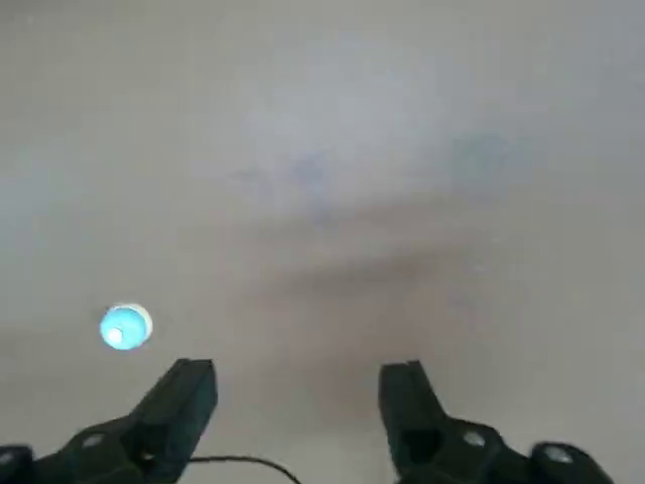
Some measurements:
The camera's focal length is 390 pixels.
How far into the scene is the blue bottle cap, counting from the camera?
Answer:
20 inches
